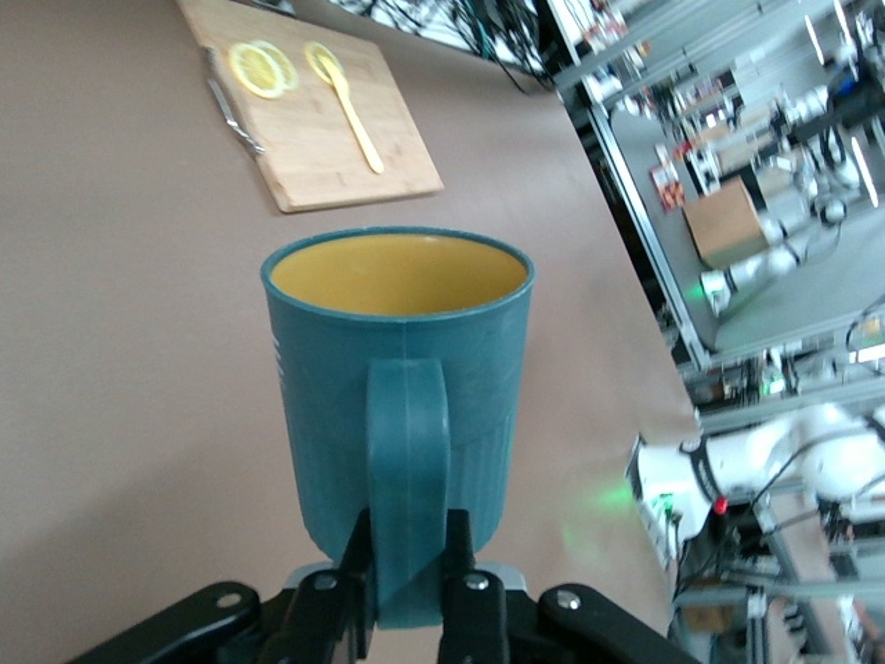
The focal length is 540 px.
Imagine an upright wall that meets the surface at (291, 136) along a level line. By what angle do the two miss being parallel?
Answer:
89 degrees
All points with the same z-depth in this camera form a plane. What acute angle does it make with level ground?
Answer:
57 degrees
